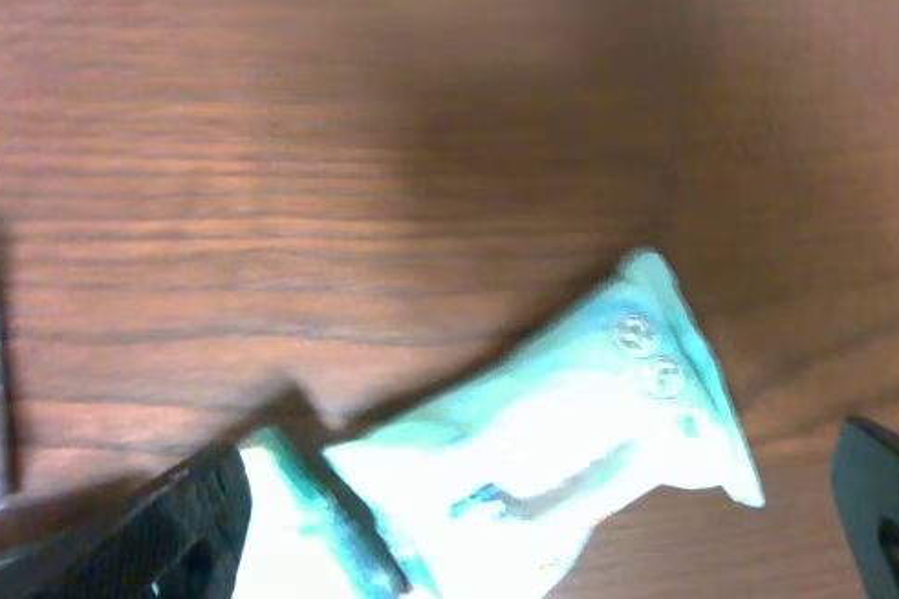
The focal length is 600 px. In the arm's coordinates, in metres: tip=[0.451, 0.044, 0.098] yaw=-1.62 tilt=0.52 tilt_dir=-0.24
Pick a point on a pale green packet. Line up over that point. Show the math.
Pale green packet: at (594, 422)
Spot straight below the gripper: (498, 410)
Offset right in the image ≈ 0.027 m
Offset up in the image ≈ -0.003 m
Image right, in the arm's axes = (cos(yaw), sin(yaw)) = (cos(-1.62), sin(-1.62)) = (-0.049, -0.999)
Image up, in the arm's axes = (-sin(yaw), cos(yaw)) = (0.999, -0.049)
Move = offset right × image right + offset up × image up = 0.027 × (-0.049, -0.999) + (-0.003) × (0.999, -0.049) = (-0.004, -0.027) m
Goal = tip + move = (0.451, 0.044) + (-0.004, -0.027) = (0.447, 0.017) m
Length of the move = √((-0.004)² + (-0.027)²) = 0.027 m
Lined up to begin with (within 0.02 m)? 0.027 ≥ 0.02, so no
